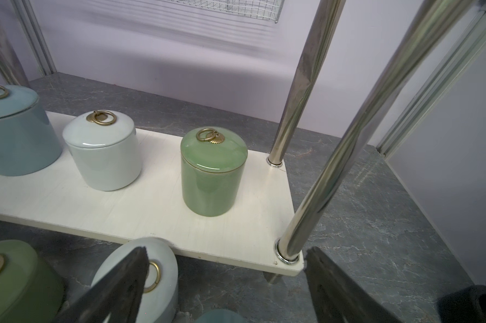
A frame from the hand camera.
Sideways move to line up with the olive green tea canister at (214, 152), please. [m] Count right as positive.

-0.012

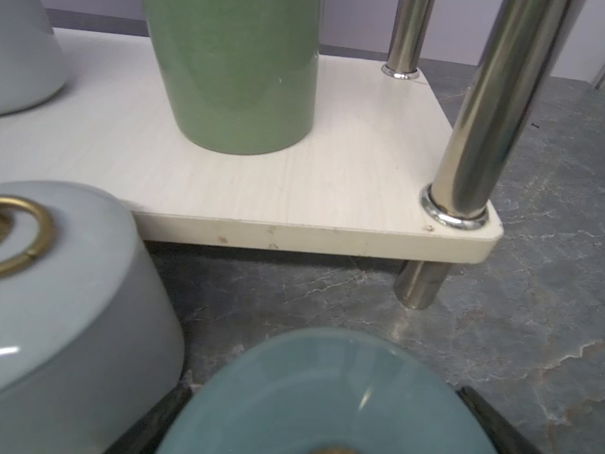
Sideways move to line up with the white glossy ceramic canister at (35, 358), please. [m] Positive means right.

-0.067

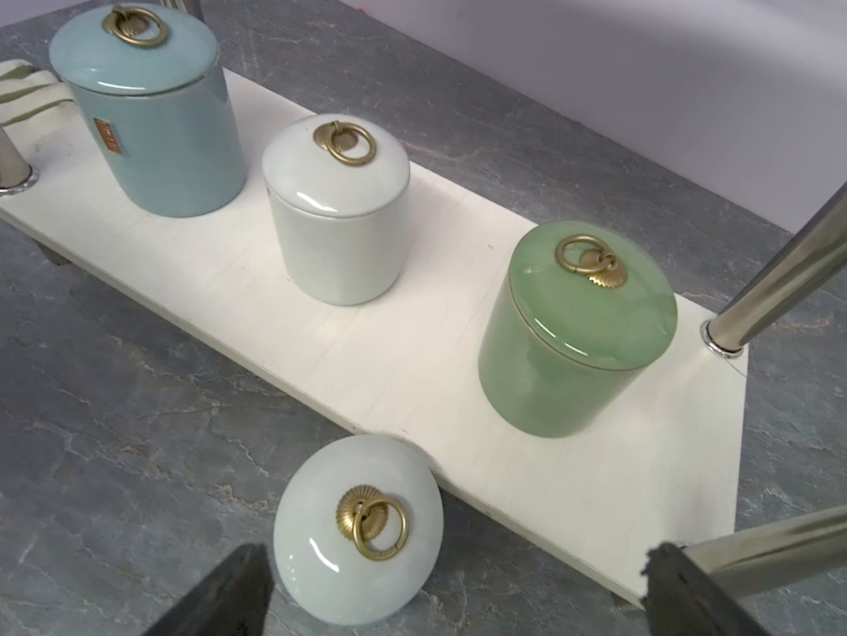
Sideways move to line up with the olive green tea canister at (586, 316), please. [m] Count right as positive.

0.056

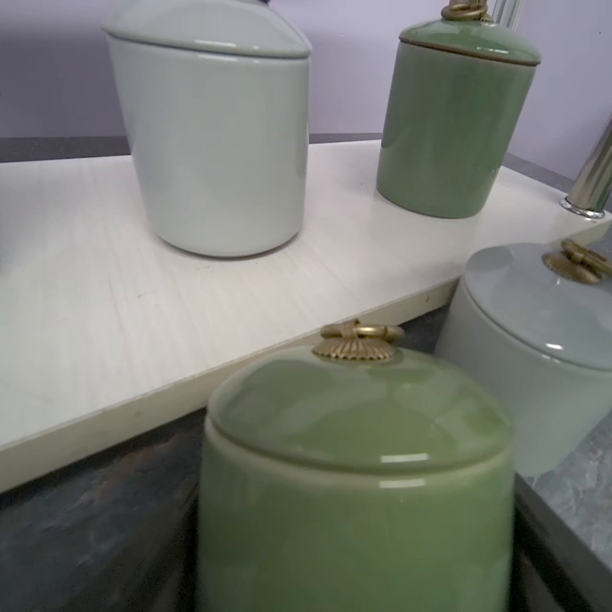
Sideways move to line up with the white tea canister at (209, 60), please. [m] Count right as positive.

-0.041

